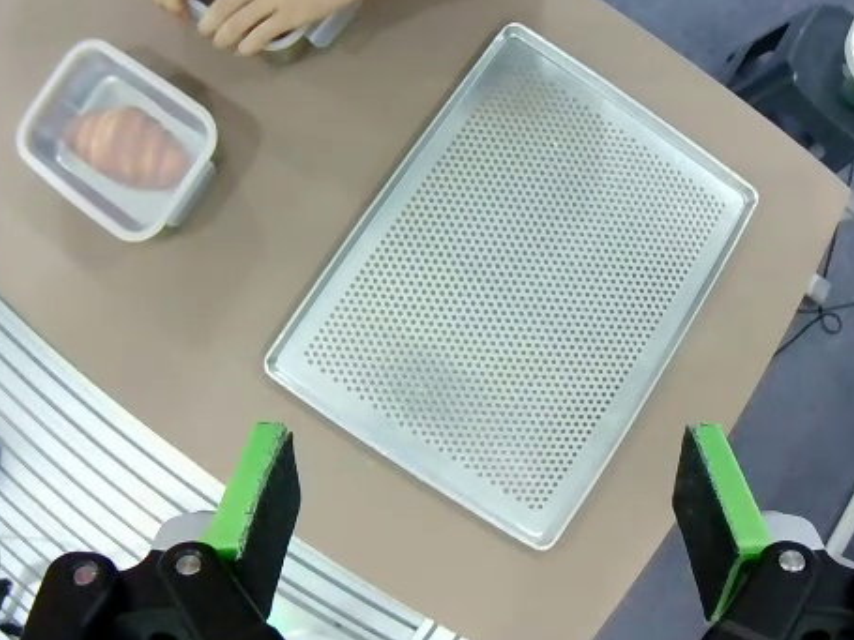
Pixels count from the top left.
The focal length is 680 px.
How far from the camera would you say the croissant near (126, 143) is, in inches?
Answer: About 21.7 in from the camera.
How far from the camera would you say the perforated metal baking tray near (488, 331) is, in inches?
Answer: About 23.8 in from the camera.
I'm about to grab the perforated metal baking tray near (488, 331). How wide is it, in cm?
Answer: Just about 30.7 cm.
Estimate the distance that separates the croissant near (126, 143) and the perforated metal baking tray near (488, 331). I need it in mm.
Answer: About 372 mm, straight-line.
